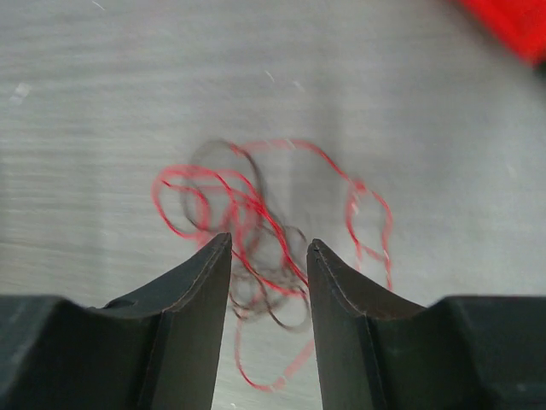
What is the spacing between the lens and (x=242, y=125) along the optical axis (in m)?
0.241

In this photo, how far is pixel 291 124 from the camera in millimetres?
230

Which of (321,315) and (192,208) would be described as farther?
(192,208)

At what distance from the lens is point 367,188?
0.223 meters

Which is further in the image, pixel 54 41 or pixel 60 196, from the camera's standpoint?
pixel 60 196

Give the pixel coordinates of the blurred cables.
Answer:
(256, 213)

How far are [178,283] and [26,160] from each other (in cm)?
30.4

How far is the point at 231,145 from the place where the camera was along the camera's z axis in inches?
9.69

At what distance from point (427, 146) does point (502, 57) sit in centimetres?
6.2

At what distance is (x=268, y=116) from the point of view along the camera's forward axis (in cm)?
23.4

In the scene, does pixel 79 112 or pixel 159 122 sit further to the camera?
pixel 79 112

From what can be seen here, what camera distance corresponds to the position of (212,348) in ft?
0.348

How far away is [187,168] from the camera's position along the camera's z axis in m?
0.260

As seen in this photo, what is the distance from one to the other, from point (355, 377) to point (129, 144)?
10.26 inches

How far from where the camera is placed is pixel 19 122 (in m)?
0.303

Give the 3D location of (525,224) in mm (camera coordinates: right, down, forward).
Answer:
(152, 12, 200)

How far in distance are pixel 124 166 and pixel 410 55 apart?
0.749 feet

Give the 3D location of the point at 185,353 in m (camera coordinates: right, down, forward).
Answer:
(-0.020, 0.033, 0.074)
